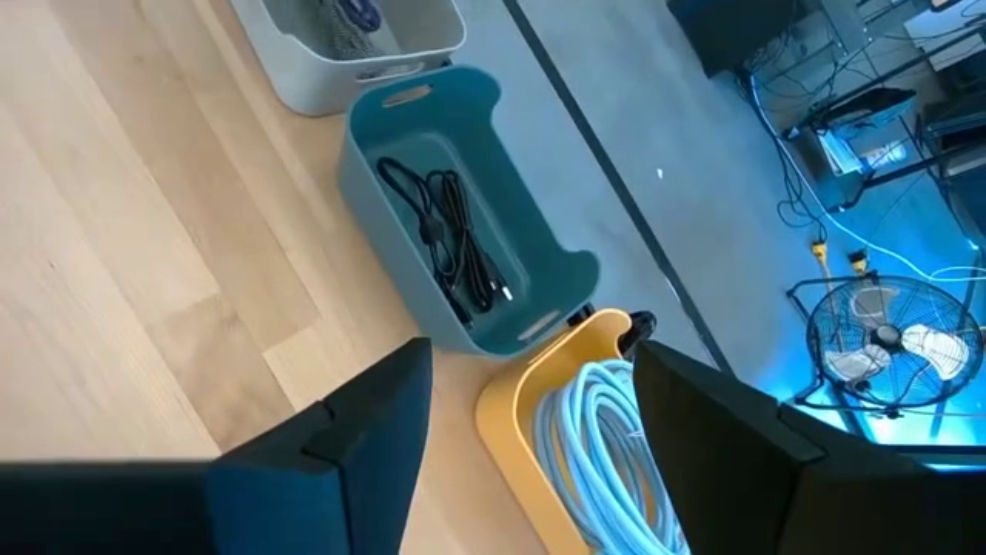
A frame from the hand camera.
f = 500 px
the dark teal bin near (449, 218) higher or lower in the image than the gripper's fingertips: Higher.
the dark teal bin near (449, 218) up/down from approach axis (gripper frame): 0.046 meters down.
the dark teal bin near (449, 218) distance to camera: 0.415 meters.
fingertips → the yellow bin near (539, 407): 0.254 meters.
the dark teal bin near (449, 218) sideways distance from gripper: 0.046 meters to the left.
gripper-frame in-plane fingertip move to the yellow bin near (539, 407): 0.023 meters to the right, 0.154 meters down.
